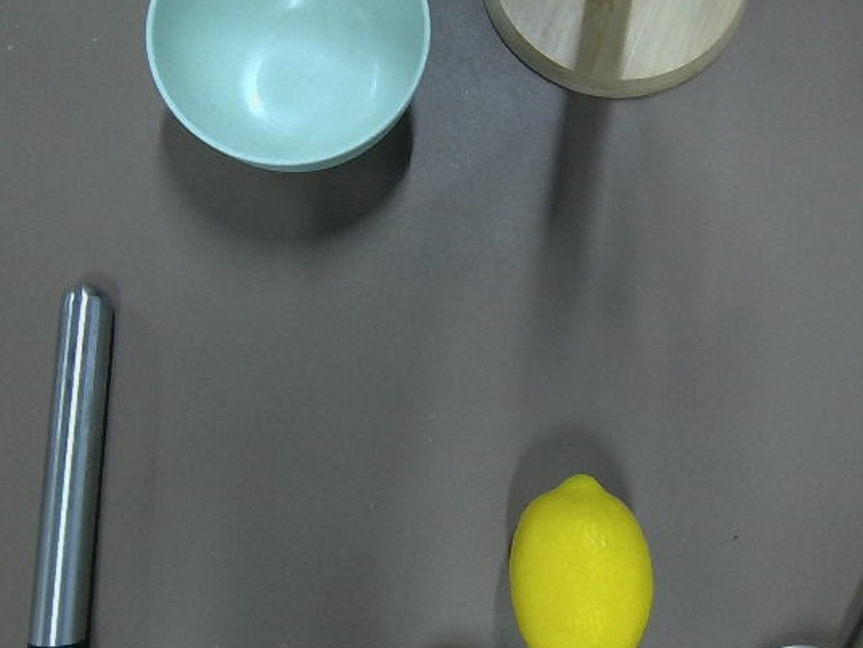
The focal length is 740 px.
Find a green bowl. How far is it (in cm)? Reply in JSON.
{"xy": [288, 52], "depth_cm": 40.1}
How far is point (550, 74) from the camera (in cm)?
40.5
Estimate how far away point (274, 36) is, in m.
0.40
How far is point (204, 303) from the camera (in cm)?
38.9
